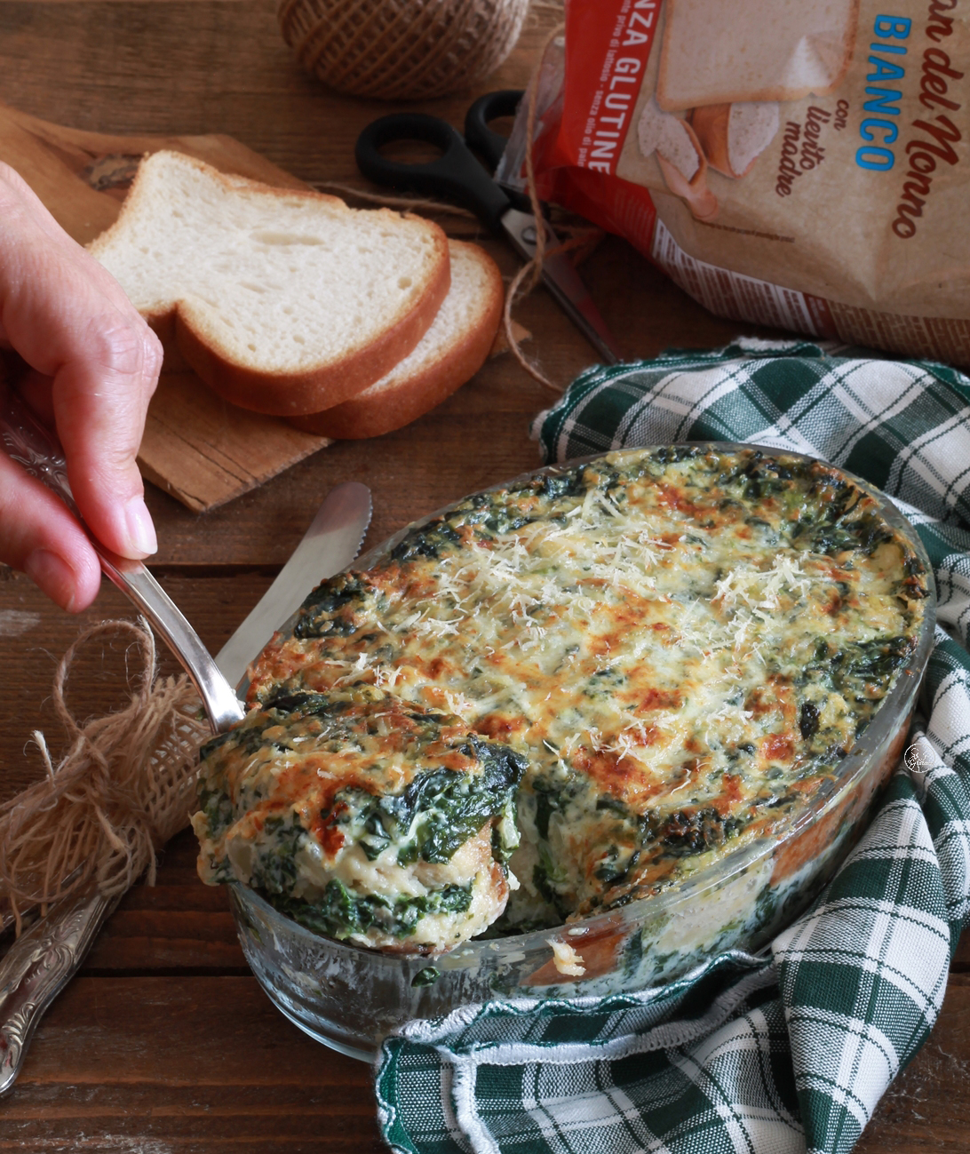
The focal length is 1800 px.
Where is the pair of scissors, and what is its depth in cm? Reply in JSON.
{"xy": [482, 195], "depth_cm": 73.8}
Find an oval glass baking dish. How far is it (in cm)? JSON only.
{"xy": [616, 934], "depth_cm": 45.6}
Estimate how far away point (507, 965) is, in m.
0.46
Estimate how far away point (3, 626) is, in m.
0.61
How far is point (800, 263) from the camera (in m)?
0.65
